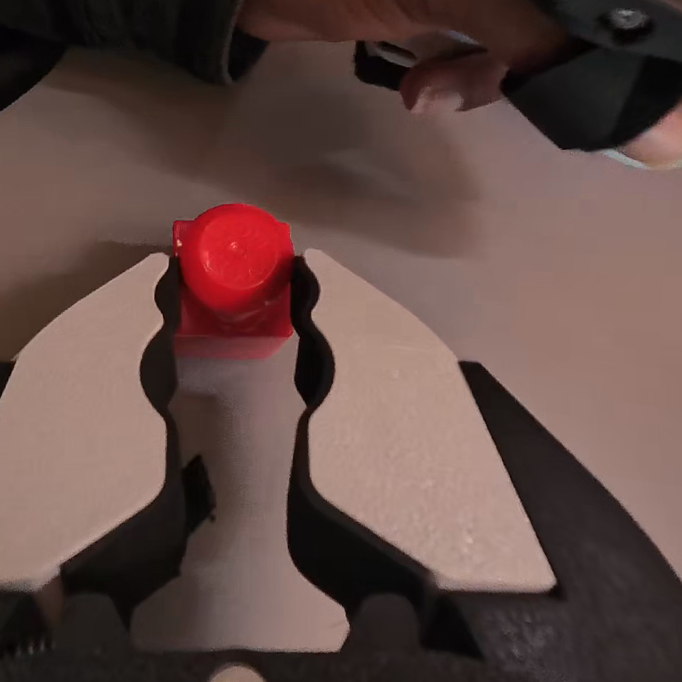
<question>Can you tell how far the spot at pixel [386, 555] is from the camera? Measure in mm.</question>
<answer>69 mm</answer>
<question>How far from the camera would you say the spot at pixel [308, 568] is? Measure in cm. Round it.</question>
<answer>8 cm</answer>
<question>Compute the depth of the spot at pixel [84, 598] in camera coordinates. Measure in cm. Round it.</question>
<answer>6 cm</answer>
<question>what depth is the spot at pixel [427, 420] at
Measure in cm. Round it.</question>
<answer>9 cm</answer>
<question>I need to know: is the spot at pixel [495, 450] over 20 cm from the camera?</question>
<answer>No</answer>
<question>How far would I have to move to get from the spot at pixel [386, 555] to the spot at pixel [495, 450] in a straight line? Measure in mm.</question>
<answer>24 mm</answer>
